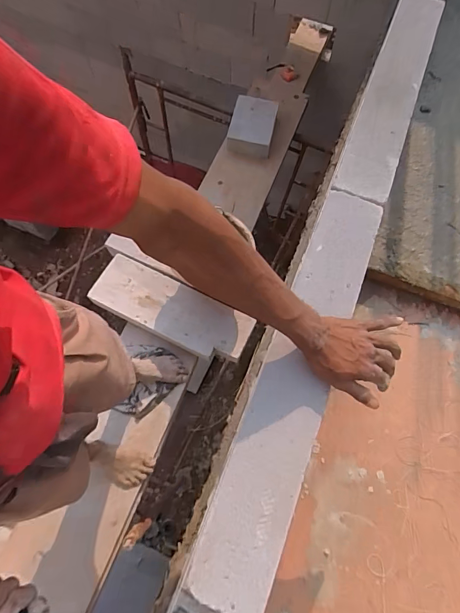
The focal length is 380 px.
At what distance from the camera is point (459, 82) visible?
41.83 inches

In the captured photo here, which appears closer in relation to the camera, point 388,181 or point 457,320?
point 388,181

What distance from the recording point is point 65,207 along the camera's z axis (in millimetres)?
262

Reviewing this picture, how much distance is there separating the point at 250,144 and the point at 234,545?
1612 mm

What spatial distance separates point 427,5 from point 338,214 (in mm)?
660

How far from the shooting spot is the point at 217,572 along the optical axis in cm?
49.8

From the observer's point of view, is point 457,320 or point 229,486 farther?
point 457,320

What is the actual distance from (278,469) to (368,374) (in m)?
0.171

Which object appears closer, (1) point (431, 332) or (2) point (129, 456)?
(1) point (431, 332)

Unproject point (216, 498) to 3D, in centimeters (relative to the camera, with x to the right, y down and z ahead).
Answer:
(-1.4, 23.5, 52.5)

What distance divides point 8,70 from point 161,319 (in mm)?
1245

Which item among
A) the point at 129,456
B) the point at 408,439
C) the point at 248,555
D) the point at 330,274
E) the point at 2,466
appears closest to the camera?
the point at 2,466

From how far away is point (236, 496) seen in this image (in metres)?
0.523

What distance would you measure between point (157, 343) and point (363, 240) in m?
1.030

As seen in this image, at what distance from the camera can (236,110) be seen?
67.03 inches

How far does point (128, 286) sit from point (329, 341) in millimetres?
1068

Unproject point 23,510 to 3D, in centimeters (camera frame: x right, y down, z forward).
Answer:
(-29.6, 28.6, 62.4)

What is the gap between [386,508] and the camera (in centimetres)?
78.8

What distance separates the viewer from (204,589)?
49.4 centimetres

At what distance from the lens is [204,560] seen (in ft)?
1.649

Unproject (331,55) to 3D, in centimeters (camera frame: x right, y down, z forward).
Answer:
(67.3, -167.1, 225.4)

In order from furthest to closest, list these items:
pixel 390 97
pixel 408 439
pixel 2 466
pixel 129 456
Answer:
pixel 129 456 → pixel 408 439 → pixel 390 97 → pixel 2 466

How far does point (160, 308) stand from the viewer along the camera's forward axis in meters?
1.433
